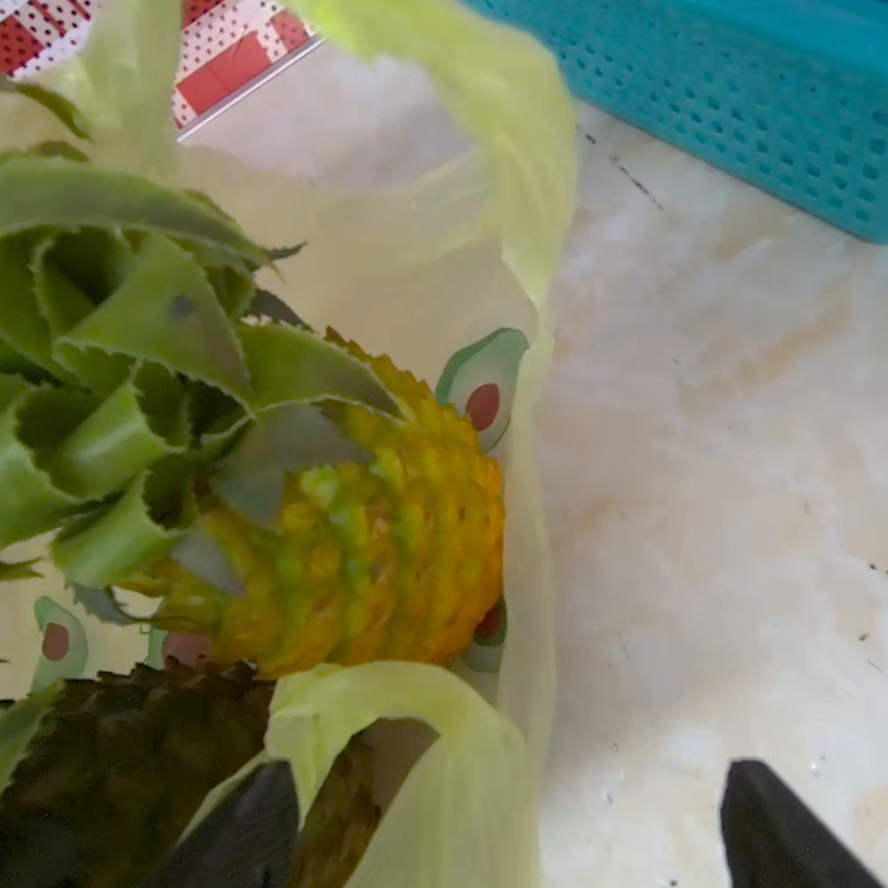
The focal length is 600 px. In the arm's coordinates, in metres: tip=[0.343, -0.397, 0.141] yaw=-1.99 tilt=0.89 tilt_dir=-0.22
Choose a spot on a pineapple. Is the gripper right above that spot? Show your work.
Pineapple: pixel (66, 380)
Spot straight below the gripper: (595, 757)
Error right in the image: about -0.058 m
Error up in the image: about 0.055 m
Image right, in the arm's axes = (cos(yaw), sin(yaw)) = (cos(-1.99), sin(-1.99)) = (-0.407, -0.913)
Image up, in the arm's axes = (-sin(yaw), cos(yaw)) = (0.913, -0.407)
Move = error right * image right + error up * image up = -0.058 * (-0.407, -0.913) + 0.055 * (0.913, -0.407) = (0.074, 0.031) m
Target = tip + move = (0.343, -0.397) + (0.074, 0.031) = (0.417, -0.366) m
Length of the move = sqrt(0.074^2 + 0.031^2) = 0.080 m
Lined up (within 0.02 m)? 0.080 >= 0.02, so no
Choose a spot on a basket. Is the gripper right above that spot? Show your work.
Basket: pixel (852, 66)
Spot straight below the gripper: (595, 757)
Error right in the image: about 0.087 m
Error up in the image: about 0.155 m
Image right, in the arm's axes = (cos(yaw), sin(yaw)) = (cos(-1.99), sin(-1.99)) = (-0.407, -0.913)
Image up, in the arm's axes = (-sin(yaw), cos(yaw)) = (0.913, -0.407)
Move = error right * image right + error up * image up = 0.087 * (-0.407, -0.913) + 0.155 * (0.913, -0.407) = (0.106, -0.143) m
Target = tip + move = (0.343, -0.397) + (0.106, -0.143) = (0.449, -0.540) m
Length of the move = sqrt(0.106^2 + (-0.143)^2) = 0.178 m
Lined up (within 0.02 m)? 0.178 >= 0.02, so no
